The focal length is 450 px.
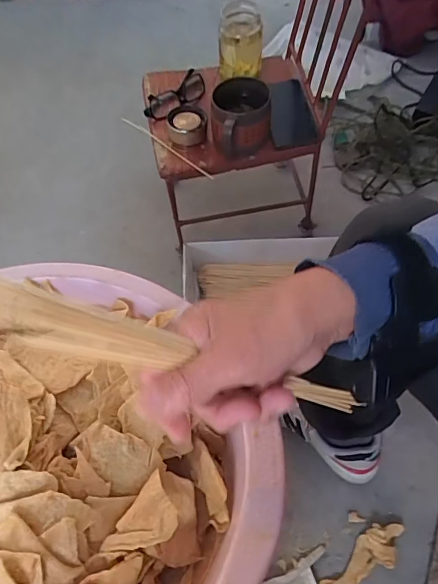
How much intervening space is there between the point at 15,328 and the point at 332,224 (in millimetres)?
720

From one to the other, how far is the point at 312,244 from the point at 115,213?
46.3 cm

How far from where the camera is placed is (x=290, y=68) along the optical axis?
0.824 metres

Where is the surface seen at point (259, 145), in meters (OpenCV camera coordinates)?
(0.063, -0.229, 0.752)

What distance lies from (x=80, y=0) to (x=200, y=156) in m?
0.969

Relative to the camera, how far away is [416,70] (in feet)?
4.191

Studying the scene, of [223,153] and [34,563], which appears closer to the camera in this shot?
[34,563]

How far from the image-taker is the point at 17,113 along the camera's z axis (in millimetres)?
1158

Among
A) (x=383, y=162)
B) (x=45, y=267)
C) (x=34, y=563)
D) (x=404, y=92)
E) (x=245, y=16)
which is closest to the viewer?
(x=34, y=563)

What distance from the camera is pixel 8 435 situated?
0.316 meters

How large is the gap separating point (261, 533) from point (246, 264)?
0.617 metres

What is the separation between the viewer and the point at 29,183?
1.074m

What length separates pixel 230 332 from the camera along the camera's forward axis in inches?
9.89

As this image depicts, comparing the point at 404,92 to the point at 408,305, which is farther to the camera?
the point at 404,92

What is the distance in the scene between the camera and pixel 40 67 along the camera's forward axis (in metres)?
1.236

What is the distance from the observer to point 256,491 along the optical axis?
0.303 m

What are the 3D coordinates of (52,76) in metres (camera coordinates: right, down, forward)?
(-0.435, -0.547, 1.203)

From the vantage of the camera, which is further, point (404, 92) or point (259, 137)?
point (404, 92)

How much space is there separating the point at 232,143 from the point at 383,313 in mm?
510

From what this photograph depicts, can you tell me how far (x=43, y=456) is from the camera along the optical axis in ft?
1.078

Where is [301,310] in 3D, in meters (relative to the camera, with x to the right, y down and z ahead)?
(0.047, 0.012, 0.259)

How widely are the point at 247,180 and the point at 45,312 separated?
0.669 metres

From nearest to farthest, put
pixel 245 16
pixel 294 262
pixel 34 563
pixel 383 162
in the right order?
pixel 34 563, pixel 245 16, pixel 294 262, pixel 383 162
